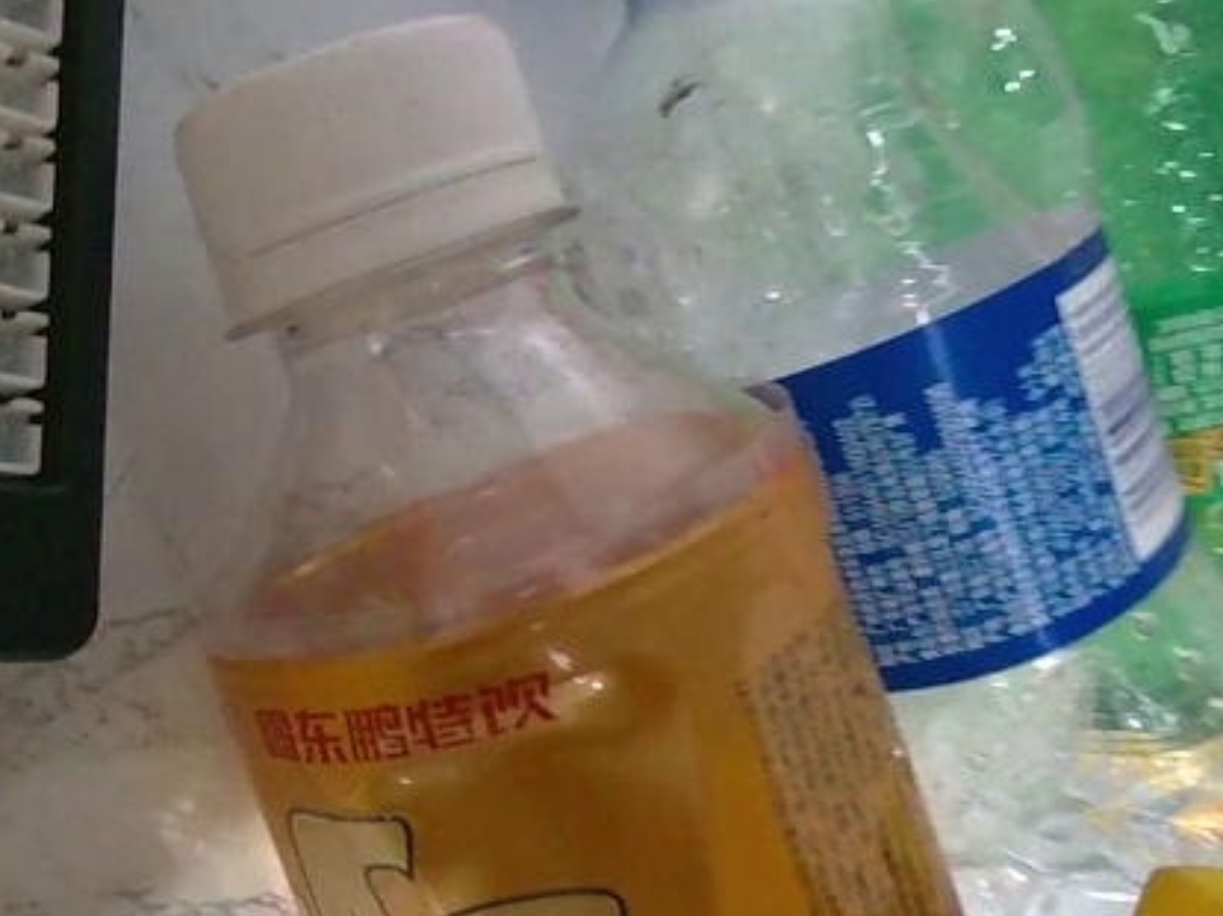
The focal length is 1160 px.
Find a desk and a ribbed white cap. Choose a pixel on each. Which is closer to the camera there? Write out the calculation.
Desk: pixel (154, 832), depth ~ 11.5 cm
Ribbed white cap: pixel (366, 154), depth ~ 8.6 cm
Depths: 8.6 < 11.5
Closer to the camera: ribbed white cap
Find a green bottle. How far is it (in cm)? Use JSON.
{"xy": [1203, 240], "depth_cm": 16.6}
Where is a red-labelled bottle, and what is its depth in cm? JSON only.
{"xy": [596, 746], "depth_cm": 8.3}
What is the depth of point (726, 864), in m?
0.086
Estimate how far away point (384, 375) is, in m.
0.094
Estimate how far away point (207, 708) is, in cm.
11.9
